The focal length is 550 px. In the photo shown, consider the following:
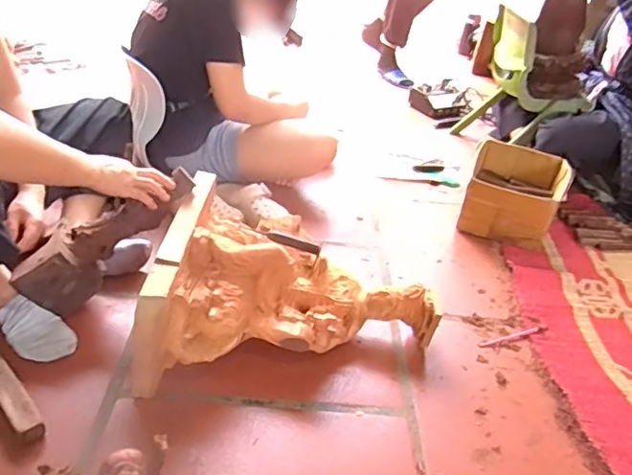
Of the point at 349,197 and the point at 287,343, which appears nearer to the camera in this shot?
the point at 287,343

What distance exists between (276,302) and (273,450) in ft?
0.825

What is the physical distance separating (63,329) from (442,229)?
3.138 feet

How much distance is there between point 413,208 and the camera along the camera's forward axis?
1564 mm

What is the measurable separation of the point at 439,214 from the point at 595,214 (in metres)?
0.455

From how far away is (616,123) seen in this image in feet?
5.244

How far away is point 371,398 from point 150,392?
381 millimetres

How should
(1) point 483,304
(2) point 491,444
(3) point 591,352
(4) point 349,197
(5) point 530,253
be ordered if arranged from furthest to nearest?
(4) point 349,197 → (5) point 530,253 → (1) point 483,304 → (3) point 591,352 → (2) point 491,444

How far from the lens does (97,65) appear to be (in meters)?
2.296

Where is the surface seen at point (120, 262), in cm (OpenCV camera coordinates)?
(-40.5, 5.2, 113.6)

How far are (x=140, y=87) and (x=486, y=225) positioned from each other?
968 millimetres

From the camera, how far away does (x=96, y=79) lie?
218.8 centimetres

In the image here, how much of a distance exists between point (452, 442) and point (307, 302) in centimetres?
34.6

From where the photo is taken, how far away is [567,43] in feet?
5.254

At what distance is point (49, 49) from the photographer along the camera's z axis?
2.211 m

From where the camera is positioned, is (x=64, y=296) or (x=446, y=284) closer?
(x=64, y=296)

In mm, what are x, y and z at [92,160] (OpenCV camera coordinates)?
(-362, -125, 890)

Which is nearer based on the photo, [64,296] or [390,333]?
[64,296]

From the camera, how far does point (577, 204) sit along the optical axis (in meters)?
1.614

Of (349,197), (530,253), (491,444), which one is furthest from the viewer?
(349,197)

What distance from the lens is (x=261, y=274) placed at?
979mm

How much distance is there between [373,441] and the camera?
902 millimetres

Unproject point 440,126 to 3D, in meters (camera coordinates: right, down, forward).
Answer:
(0.471, -0.417, 2.069)
